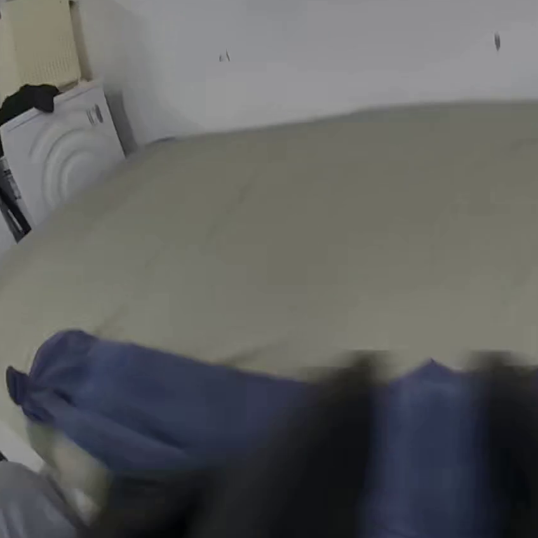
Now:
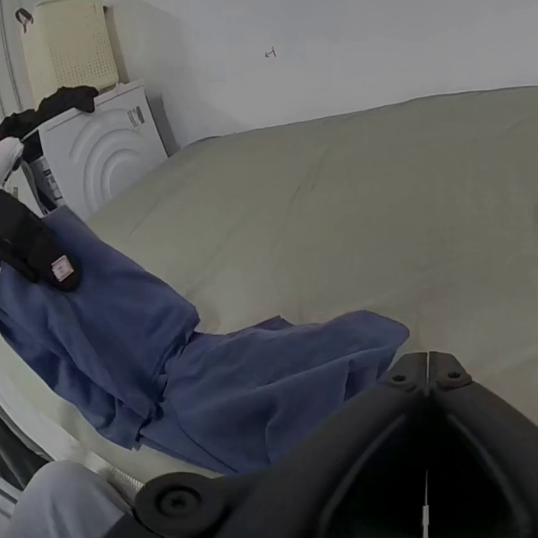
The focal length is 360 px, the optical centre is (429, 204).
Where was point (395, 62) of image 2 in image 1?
[346, 71]
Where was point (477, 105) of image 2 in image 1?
[419, 121]
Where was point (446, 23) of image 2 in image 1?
[398, 33]
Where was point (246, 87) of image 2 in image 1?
[201, 90]
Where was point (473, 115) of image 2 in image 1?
[411, 134]
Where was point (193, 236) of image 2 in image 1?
[130, 253]
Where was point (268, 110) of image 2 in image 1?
[222, 114]
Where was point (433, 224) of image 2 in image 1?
[335, 262]
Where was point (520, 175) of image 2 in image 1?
[433, 211]
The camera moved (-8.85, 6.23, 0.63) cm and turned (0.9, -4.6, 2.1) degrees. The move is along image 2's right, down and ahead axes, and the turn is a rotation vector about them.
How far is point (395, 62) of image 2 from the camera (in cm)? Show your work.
In image 1: (346, 71)
Lens distortion: too large to triangulate
Estimated depth ~ 117.7 cm
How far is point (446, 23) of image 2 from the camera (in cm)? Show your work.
In image 1: (398, 33)
Lens distortion: too large to triangulate
Estimated depth ~ 109.9 cm
